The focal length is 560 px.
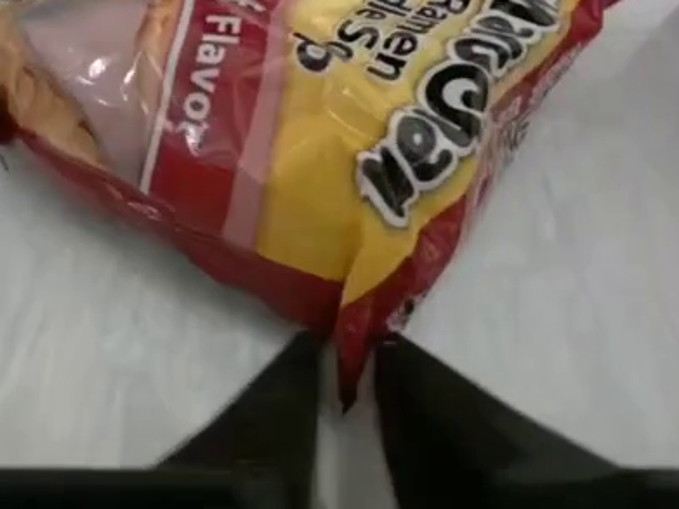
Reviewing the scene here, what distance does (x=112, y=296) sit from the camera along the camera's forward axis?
0.353 feet

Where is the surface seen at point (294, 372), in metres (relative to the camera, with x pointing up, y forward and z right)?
(-0.018, 0.083, -0.007)

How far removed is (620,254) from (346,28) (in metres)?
0.083

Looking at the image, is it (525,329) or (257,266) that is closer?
(257,266)

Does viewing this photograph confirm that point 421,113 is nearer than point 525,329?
Yes

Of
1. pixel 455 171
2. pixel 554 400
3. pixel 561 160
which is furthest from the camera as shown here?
pixel 561 160

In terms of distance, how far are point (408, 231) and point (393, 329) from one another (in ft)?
0.070

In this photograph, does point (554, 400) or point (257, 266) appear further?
point (554, 400)

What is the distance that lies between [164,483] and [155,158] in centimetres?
6.2

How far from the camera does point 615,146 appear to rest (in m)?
0.150

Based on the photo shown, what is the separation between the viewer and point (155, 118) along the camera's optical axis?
85mm

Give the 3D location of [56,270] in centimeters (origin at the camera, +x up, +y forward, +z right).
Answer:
(-0.3, 10.8, -5.7)

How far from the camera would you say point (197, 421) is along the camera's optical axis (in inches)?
3.92

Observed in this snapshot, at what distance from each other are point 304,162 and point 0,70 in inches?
2.21

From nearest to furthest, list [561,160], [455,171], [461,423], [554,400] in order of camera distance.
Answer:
[461,423] → [455,171] → [554,400] → [561,160]

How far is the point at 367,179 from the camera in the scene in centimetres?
8.5

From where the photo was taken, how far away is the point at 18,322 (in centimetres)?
10.0

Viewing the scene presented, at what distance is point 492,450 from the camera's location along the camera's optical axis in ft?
0.206

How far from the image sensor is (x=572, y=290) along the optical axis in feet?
0.416

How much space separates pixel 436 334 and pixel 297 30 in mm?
64

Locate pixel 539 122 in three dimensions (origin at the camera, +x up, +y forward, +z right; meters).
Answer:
(0.034, 0.150, 0.051)

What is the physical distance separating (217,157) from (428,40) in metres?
0.044

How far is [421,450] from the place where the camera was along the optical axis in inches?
3.05
